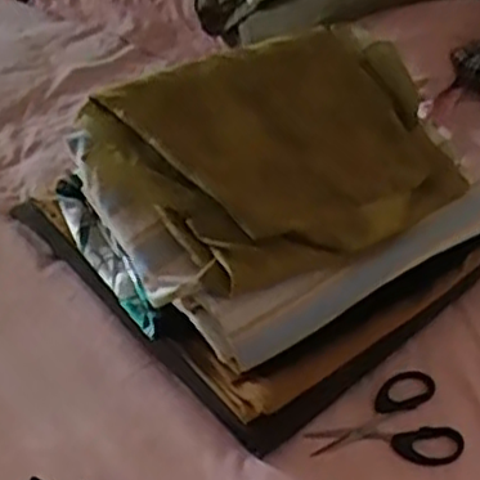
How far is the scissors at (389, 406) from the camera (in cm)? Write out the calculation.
Edges: (304, 436), (463, 436)
Actual span across the line of sight ≈ 11.0 cm
Apparent span = 463 - 304 = 159 px
Focal length ≈ 820 px
Depth = focal length · actual span / apparent span = 820 · 11.0 / 159 = 56.7 cm
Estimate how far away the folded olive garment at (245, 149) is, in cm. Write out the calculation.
Edges: (88, 199), (420, 103)
Actual span across the line of sight ≈ 24.5 cm
Apparent span = √((420 - 88)² + (199 - 103)²) = 346 px
Depth = focal length · actual span / apparent span = 820 · 24.5 / 346 = 58.1 cm
